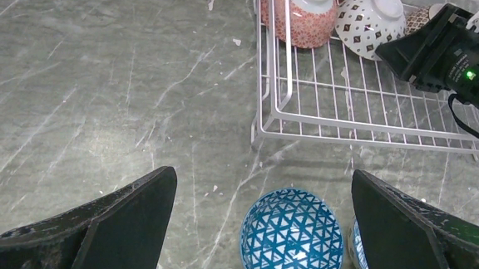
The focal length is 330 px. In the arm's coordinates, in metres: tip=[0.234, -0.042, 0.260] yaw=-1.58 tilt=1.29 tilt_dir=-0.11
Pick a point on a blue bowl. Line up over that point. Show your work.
Blue bowl: at (291, 233)
Going straight down, the gripper lands at: (198, 233)
Gap right in the image ≈ 0.100 m
Gap up in the image ≈ 0.001 m
Image right, in the arm's axes = (cos(yaw), sin(yaw)) = (cos(-1.58), sin(-1.58)) = (-0.009, -1.000)
Image up, in the arm's axes = (-sin(yaw), cos(yaw)) = (1.000, -0.009)
Move = gap right × image right + gap up × image up = 0.100 × (-0.009, -1.000) + 0.001 × (1.000, -0.009) = (0.000, -0.100) m
New position = tip + move = (0.234, -0.042) + (0.000, -0.100) = (0.234, -0.142) m
Length of the move = √(0.000² + (-0.100)²) = 0.100 m
Already lined up (within 0.02 m)? 0.100 ≥ 0.02, so no
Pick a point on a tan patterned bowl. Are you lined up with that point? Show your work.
Tan patterned bowl: at (313, 3)
Going straight down, the gripper lands at: (198, 233)
Gap right in the image ≈ 0.110 m
Gap up in the image ≈ 0.282 m
Image right, in the arm's axes = (cos(yaw), sin(yaw)) = (cos(-1.58), sin(-1.58)) = (-0.009, -1.000)
Image up, in the arm's axes = (-sin(yaw), cos(yaw)) = (1.000, -0.009)
Move = gap right × image right + gap up × image up = 0.110 × (-0.009, -1.000) + 0.282 × (1.000, -0.009) = (0.281, -0.113) m
New position = tip + move = (0.234, -0.042) + (0.281, -0.113) = (0.515, -0.155) m
Length of the move = √(0.281² + (-0.113)²) = 0.303 m
Lined up (within 0.02 m)? 0.303 ≥ 0.02, so no
